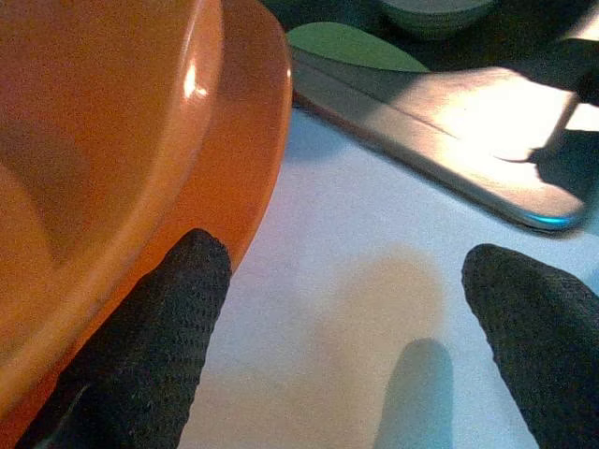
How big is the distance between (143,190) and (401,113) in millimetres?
119

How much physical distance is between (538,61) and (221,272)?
17.0 centimetres

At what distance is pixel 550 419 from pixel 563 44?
179mm

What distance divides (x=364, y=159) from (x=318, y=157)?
0.017 metres

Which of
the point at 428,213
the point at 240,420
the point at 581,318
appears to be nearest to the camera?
the point at 581,318

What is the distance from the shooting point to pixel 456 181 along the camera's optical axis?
135mm

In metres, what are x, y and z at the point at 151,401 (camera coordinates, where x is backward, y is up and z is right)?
(-0.060, -0.028, -0.024)

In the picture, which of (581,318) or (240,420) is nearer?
(581,318)

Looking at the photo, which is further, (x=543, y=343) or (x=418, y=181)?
(x=418, y=181)

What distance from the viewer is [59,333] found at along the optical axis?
0.204 feet

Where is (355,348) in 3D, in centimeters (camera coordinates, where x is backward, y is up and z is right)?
(-11.2, -3.7, 1.6)

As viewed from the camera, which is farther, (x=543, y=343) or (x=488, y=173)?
(x=488, y=173)

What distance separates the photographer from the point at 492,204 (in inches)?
5.15

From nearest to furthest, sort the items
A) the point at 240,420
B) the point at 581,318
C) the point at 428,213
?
the point at 581,318 → the point at 240,420 → the point at 428,213

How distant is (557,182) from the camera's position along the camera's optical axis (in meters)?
0.136

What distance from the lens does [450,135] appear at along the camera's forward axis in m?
0.148

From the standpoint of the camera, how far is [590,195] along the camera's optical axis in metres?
0.134

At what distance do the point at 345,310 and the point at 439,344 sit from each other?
0.096 ft

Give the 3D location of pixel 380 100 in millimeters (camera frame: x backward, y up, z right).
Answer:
(-158, 52, 33)

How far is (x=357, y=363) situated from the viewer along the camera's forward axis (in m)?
0.110

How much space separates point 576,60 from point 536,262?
0.139 meters

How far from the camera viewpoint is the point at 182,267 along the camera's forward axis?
0.076m

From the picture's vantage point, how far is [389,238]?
0.421 ft
